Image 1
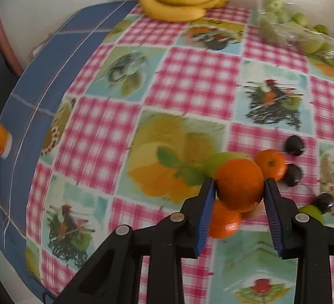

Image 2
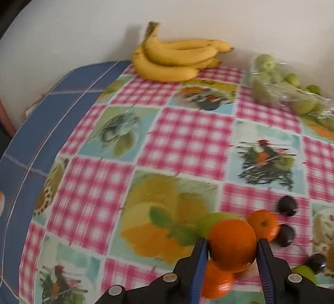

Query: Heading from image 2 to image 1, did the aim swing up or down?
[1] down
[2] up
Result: 1
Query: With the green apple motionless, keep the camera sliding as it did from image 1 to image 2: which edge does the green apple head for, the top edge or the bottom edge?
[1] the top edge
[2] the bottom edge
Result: 2
